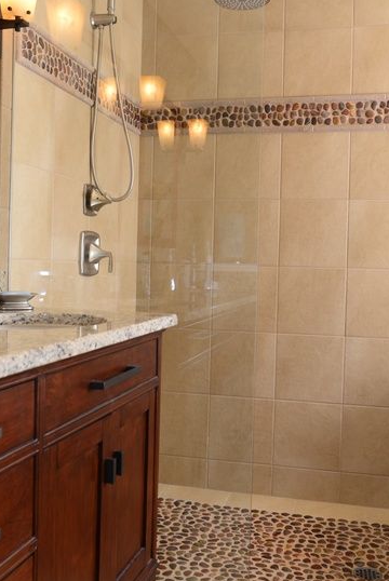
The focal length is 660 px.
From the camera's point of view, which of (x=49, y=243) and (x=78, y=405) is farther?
(x=49, y=243)

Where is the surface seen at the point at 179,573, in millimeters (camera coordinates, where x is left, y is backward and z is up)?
(45, -2103, -885)

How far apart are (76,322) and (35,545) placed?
0.69 metres

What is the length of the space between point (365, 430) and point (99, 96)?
195 cm

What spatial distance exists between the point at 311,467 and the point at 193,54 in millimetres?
2005

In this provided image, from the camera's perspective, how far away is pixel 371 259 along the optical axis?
10.00 feet

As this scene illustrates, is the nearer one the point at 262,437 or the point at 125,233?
the point at 125,233

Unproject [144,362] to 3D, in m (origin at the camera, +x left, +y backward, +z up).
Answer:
(0.14, -1.80, -0.19)

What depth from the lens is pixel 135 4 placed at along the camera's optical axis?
204 centimetres

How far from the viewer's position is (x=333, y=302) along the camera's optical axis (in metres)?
3.10

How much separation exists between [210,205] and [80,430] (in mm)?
909

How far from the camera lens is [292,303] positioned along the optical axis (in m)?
3.14

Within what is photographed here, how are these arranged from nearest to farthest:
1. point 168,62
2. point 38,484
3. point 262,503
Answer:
1. point 38,484
2. point 168,62
3. point 262,503

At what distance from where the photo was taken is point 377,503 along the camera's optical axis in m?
3.08

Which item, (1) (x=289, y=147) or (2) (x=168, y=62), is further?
(1) (x=289, y=147)

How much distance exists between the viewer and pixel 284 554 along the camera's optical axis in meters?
2.55

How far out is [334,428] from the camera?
10.2 feet

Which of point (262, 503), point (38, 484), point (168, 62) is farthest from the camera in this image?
point (262, 503)

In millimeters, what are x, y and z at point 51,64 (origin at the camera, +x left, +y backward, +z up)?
(466, -2144, 737)

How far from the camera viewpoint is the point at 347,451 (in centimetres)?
311

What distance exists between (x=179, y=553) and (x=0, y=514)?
1102 mm

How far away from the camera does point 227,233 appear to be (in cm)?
209

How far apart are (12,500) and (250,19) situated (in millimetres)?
1553
